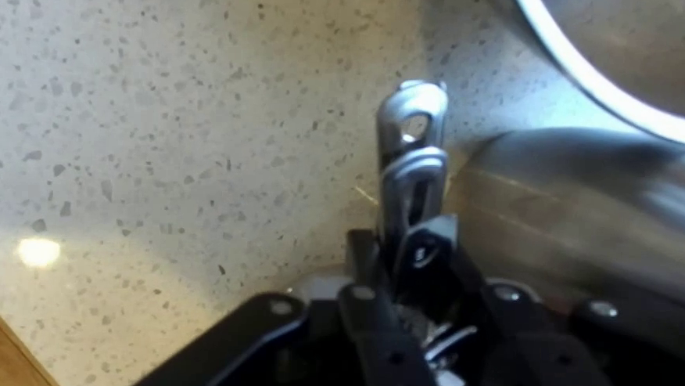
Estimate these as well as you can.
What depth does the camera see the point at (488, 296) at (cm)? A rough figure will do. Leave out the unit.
13

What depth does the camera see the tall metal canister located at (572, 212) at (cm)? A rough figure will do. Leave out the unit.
16

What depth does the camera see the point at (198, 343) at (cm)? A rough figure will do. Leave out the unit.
10

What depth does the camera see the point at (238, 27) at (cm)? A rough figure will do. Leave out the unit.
20

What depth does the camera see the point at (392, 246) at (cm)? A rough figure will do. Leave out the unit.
15

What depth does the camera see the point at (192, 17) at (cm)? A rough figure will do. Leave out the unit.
19

